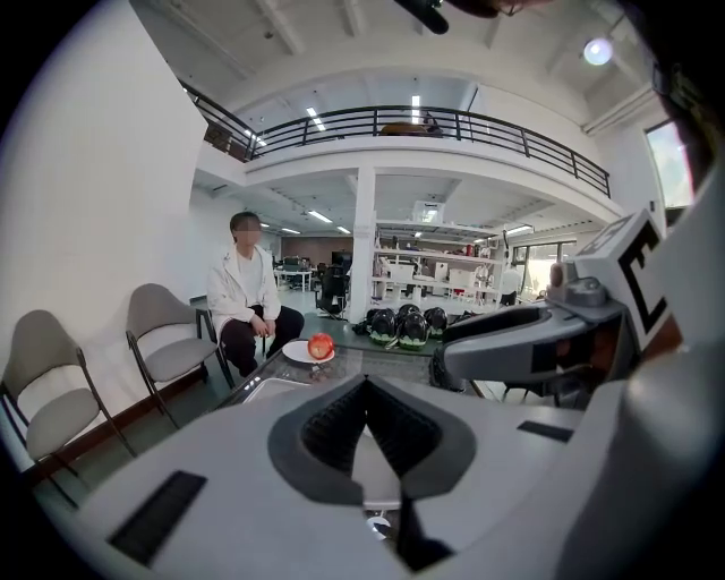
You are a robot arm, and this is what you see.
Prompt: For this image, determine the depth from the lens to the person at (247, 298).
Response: roughly 1.03 metres

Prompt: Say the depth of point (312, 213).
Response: roughly 4.24 metres

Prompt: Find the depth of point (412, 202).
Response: roughly 3.80 metres

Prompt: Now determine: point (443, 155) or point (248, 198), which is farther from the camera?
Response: point (248, 198)

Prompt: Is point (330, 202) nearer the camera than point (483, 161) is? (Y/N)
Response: N

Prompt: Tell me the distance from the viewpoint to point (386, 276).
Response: roughly 2.57 metres

